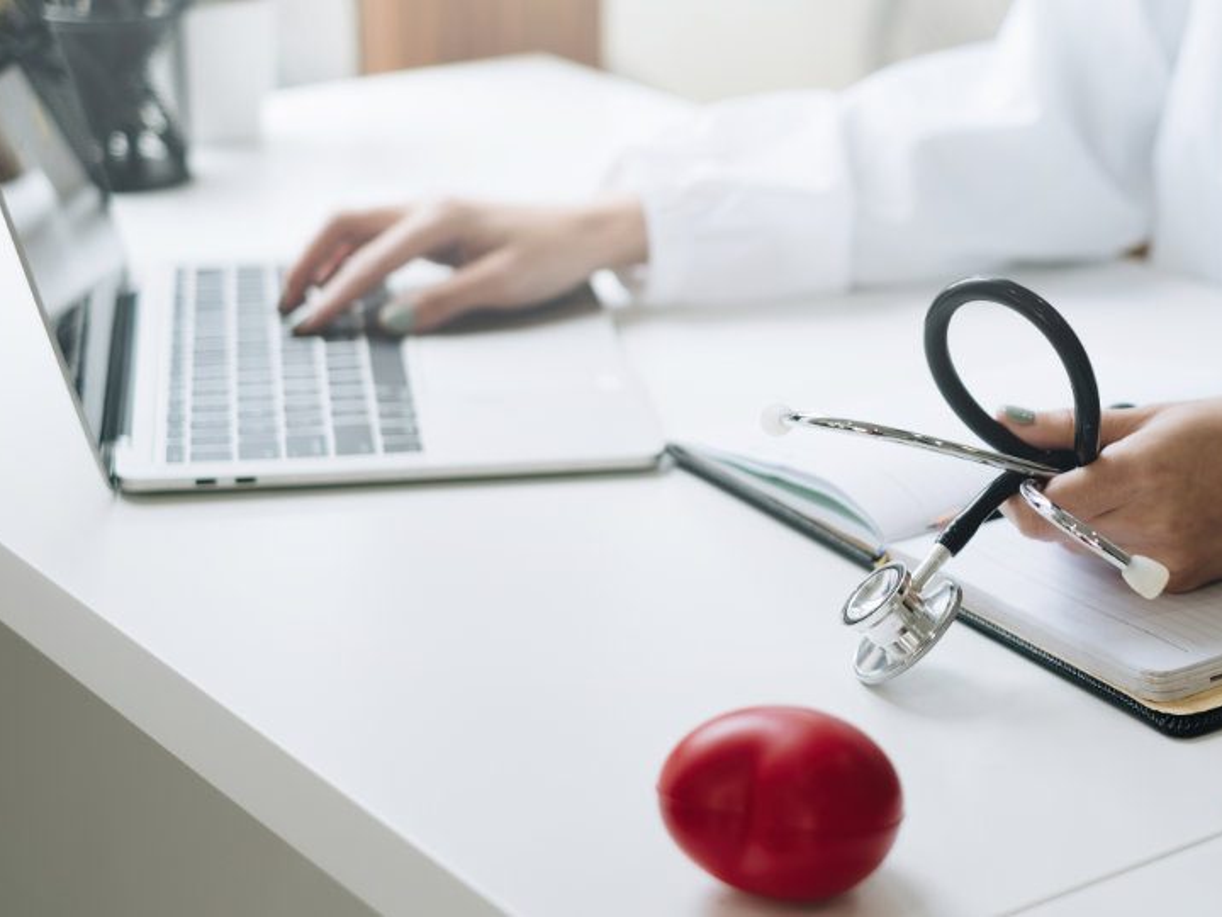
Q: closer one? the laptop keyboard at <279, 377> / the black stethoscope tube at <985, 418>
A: Of the black stethoscope tube at <985, 418> and the laptop keyboard at <279, 377>, the one nearer the lens is the black stethoscope tube.
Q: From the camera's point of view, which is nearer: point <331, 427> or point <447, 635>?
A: Out of point <331, 427> and point <447, 635>, closest to the camera is point <447, 635>.
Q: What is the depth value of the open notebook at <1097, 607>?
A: The distance from the camera to the open notebook at <1097, 607> is 87.2 cm.
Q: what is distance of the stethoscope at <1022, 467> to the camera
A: From where the picture was taken, the stethoscope at <1022, 467> is about 86.3 cm away.
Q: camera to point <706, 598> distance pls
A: The range from the camera to point <706, 598> is 89.3 cm.
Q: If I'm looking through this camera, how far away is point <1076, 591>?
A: Looking through the camera, point <1076, 591> is about 88.2 cm away.
